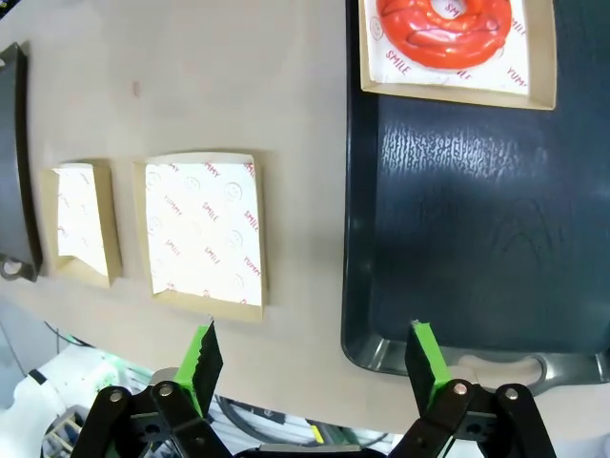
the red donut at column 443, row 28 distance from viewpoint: 17.8 cm.
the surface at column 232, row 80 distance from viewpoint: 27.4 cm.
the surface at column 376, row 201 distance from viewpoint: 26.0 cm.
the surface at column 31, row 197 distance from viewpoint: 41.5 cm.
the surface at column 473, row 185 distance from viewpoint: 23.3 cm.
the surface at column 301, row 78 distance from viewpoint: 25.6 cm.
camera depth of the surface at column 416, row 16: 17.9 cm.
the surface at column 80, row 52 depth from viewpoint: 31.8 cm.
